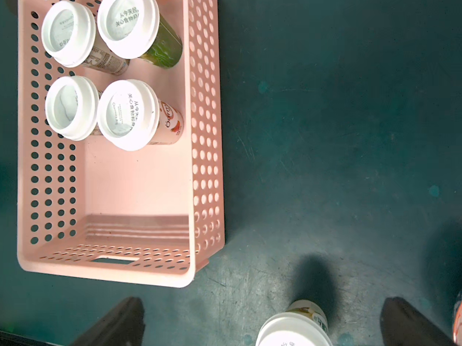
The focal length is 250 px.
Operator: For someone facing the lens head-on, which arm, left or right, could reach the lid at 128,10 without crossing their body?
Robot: Right
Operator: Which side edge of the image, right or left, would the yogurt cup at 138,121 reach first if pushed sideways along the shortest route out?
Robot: Left
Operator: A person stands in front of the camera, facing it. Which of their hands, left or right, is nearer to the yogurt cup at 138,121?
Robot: Right
